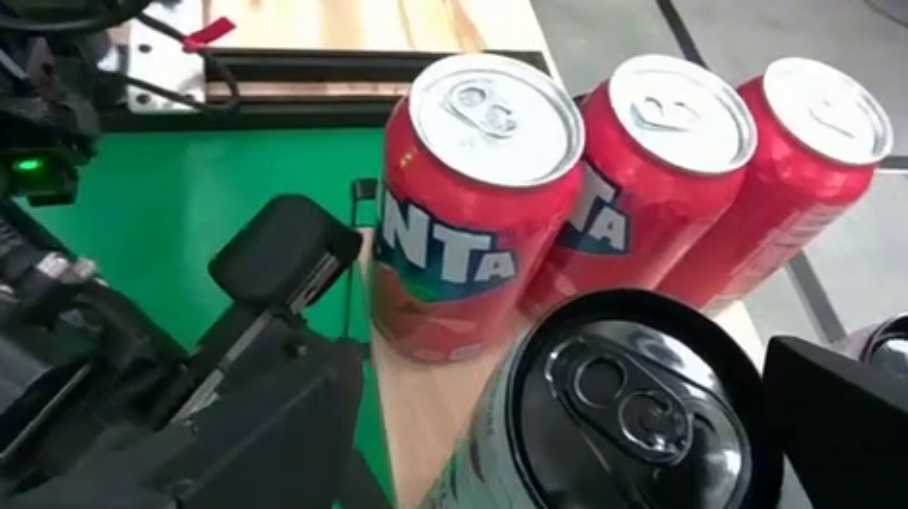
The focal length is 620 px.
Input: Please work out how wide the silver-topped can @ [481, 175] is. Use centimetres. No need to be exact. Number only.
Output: 6
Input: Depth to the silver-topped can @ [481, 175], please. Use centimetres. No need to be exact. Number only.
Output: 17
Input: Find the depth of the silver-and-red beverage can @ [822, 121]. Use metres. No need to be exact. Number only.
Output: 0.23
